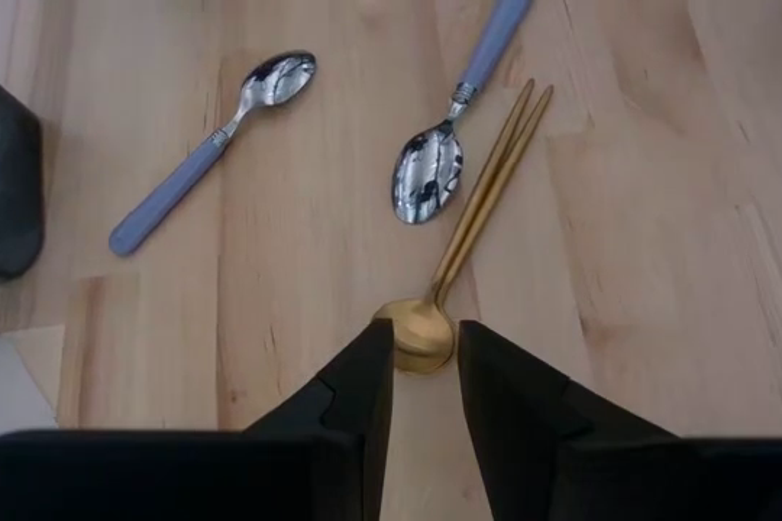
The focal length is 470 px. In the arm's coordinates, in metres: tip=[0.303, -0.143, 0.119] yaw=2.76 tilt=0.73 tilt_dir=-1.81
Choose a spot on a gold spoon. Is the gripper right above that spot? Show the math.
Gold spoon: pixel (423, 326)
Where the gripper would land: (445, 397)
Error right in the image ≈ -0.009 m
Error up in the image ≈ 0.030 m
Image right, in the arm's axes = (cos(yaw), sin(yaw)) = (cos(2.76), sin(2.76)) = (-0.928, 0.372)
Image up, in the arm's axes = (-sin(yaw), cos(yaw)) = (-0.372, -0.928)
Move = error right × image right + error up × image up = -0.009 × (-0.928, 0.372) + 0.030 × (-0.372, -0.928) = (-0.003, -0.031) m
Target = tip + move = (0.303, -0.143) + (-0.003, -0.031) = (0.300, -0.174) m
Distance to move = √((-0.003)² + (-0.031)²) = 0.031 m
Lined up (within 0.02 m)? 0.031 ≥ 0.02, so no
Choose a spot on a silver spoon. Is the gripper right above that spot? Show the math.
Silver spoon: pixel (281, 74)
Where the gripper would land: (445, 397)
Error right in the image ≈ -0.090 m
Error up in the image ≈ 0.188 m
Image right, in the arm's axes = (cos(yaw), sin(yaw)) = (cos(2.76), sin(2.76)) = (-0.928, 0.372)
Image up, in the arm's axes = (-sin(yaw), cos(yaw)) = (-0.372, -0.928)
Move = error right × image right + error up × image up = -0.090 × (-0.928, 0.372) + 0.188 × (-0.372, -0.928) = (0.014, -0.208) m
Target = tip + move = (0.303, -0.143) + (0.014, -0.208) = (0.317, -0.351) m
Distance to move = √(0.014² + (-0.208)²) = 0.208 m
Lined up (within 0.02 m)? 0.208 ≥ 0.02, so no
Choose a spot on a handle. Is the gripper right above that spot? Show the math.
Handle: pixel (131, 232)
Where the gripper would land: (445, 397)
Error right in the image ≈ -0.175 m
Error up in the image ≈ 0.093 m
Image right, in the arm's axes = (cos(yaw), sin(yaw)) = (cos(2.76), sin(2.76)) = (-0.928, 0.372)
Image up, in the arm's axes = (-sin(yaw), cos(yaw)) = (-0.372, -0.928)
Move = error right × image right + error up × image up = -0.175 × (-0.928, 0.372) + 0.093 × (-0.372, -0.928) = (0.128, -0.151) m
Target = tip + move = (0.303, -0.143) + (0.128, -0.151) = (0.431, -0.294) m
Distance to move = √(0.128² + (-0.151)²) = 0.198 m
Lined up (within 0.02 m)? 0.198 ≥ 0.02, so no
